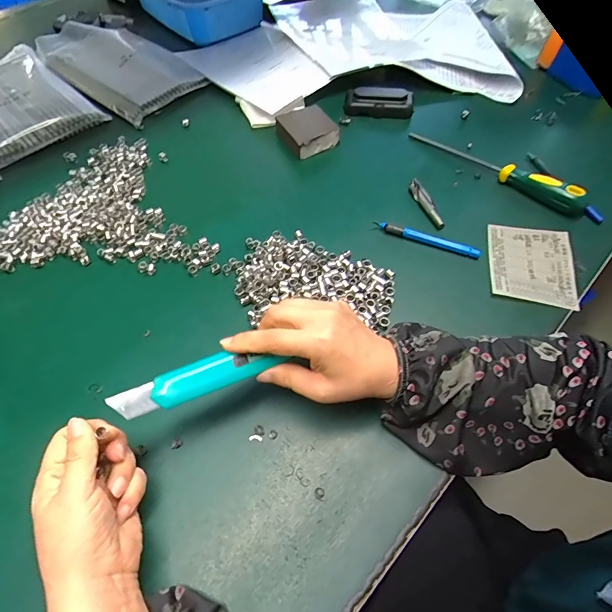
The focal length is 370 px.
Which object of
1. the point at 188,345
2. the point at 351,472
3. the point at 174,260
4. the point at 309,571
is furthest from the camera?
the point at 174,260

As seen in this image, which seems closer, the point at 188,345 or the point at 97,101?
the point at 188,345

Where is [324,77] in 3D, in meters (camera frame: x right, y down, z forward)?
(0.029, -0.369, 0.605)

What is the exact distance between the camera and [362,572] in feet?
0.900

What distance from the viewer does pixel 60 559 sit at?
0.218 metres

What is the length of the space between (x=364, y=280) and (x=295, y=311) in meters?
0.144

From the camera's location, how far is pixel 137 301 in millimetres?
410

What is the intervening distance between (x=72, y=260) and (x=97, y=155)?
0.644ft

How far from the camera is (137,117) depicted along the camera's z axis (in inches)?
23.32

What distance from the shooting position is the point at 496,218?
54.8 centimetres

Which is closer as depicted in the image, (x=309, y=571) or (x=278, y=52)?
(x=309, y=571)

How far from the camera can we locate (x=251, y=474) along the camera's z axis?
31.3 centimetres

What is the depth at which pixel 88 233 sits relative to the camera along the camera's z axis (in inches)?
17.91

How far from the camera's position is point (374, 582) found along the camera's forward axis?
27.1cm

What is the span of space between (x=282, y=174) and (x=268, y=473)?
1.321ft

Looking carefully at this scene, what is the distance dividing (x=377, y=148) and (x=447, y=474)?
17.43 inches

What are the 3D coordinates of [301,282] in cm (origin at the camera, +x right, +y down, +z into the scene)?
(-0.5, -2.6, 41.1)

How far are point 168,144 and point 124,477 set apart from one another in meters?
0.474

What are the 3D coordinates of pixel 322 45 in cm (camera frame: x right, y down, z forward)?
(4.4, -70.9, 101.6)

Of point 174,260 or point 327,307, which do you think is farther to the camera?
point 174,260

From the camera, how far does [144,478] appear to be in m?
0.286

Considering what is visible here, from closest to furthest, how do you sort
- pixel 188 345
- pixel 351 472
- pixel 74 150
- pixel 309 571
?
1. pixel 309 571
2. pixel 351 472
3. pixel 188 345
4. pixel 74 150

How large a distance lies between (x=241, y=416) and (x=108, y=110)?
1.838 ft
